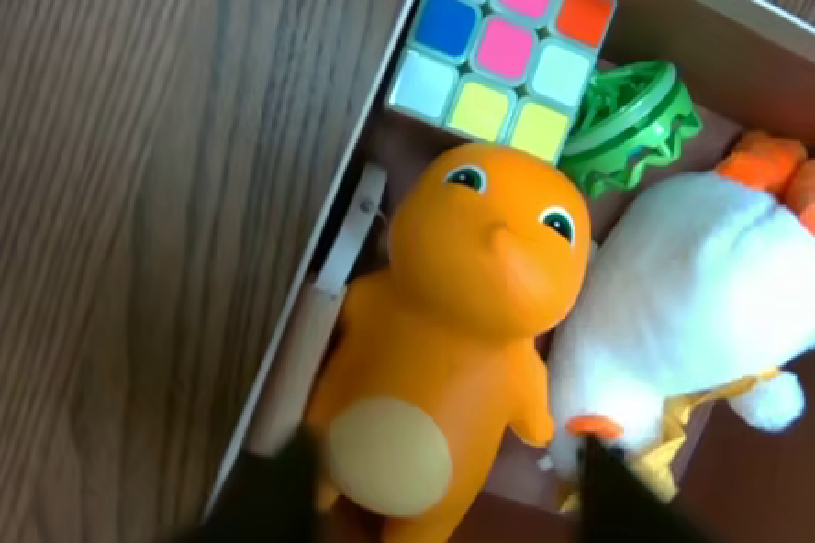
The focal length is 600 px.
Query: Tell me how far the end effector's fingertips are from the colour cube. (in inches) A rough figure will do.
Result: roughly 5 in
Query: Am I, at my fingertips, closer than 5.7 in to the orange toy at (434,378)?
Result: yes
